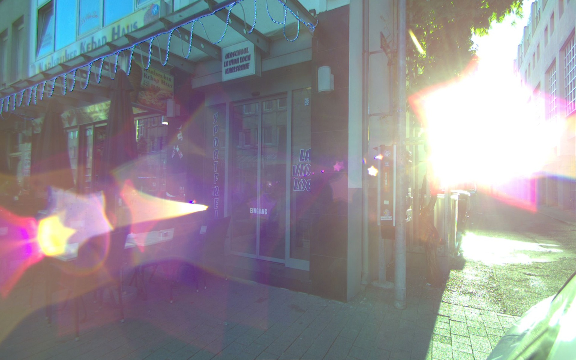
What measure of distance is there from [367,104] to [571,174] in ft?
88.8

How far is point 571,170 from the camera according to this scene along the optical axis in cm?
2212

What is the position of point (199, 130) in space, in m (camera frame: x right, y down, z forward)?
(-1.54, -0.81, 5.42)

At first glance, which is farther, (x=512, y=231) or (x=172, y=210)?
(x=512, y=231)

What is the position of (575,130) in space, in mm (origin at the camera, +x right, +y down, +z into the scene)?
(17861, -2735, 18241)

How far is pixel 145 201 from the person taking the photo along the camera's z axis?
27.3 ft

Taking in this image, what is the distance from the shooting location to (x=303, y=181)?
4.40 meters

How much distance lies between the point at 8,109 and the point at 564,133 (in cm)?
2791

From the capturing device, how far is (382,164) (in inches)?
156

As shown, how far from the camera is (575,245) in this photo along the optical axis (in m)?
7.96

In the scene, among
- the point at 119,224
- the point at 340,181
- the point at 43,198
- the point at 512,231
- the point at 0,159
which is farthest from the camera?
the point at 512,231

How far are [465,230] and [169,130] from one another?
1010 centimetres

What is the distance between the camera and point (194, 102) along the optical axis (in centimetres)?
532

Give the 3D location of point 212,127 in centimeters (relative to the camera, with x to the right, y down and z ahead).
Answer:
(-134, -89, 557)

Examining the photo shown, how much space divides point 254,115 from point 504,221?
13.4 meters

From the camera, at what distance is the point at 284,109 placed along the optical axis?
719cm

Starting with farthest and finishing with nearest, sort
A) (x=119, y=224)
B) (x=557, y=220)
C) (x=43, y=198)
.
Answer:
(x=557, y=220) > (x=43, y=198) > (x=119, y=224)

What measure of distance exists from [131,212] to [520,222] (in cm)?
1592

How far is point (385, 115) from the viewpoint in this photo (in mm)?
4827

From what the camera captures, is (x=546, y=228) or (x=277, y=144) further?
(x=546, y=228)

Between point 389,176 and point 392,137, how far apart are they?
1.81m

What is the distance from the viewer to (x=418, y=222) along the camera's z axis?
5.78 meters

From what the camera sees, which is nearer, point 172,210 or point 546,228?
point 172,210
